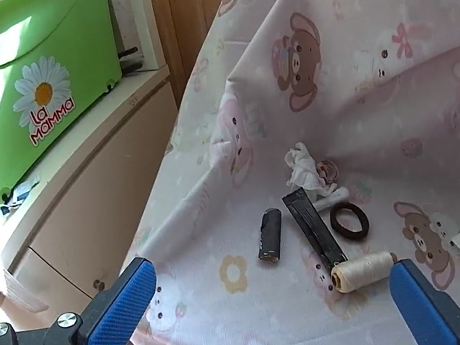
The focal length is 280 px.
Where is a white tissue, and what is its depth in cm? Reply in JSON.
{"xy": [305, 176], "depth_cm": 26.2}
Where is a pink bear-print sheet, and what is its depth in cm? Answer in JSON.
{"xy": [391, 37], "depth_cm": 20.2}
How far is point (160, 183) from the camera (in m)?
0.307
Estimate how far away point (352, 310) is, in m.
0.193
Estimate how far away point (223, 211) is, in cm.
25.9
